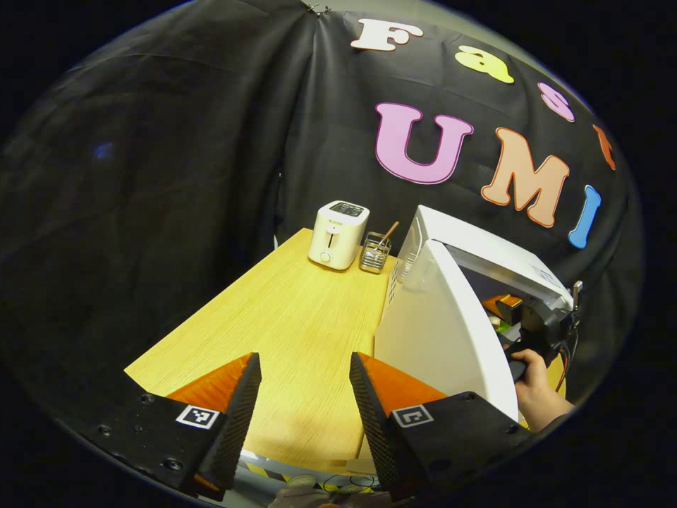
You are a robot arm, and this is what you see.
1. how far away is point (403,123) from point (392,146)
[millimeters] Roughly is fine.
103
2. Compare point (328,247) with point (293,240): which one is closer to the camera?
point (328,247)
3. What distance separates point (271,315) from the camera? [millimeters] Roughly is fine.
395
4. Compare the depth of point (384,291) and point (392,146); which is closer to the camera?
point (384,291)
5. Which sits closer to the camera, point (268,415) or point (403,123), in this frame?
point (268,415)
6. Between point (384,291) and point (293,240), what's the distance? [millimeters] Roughly is fine.
327
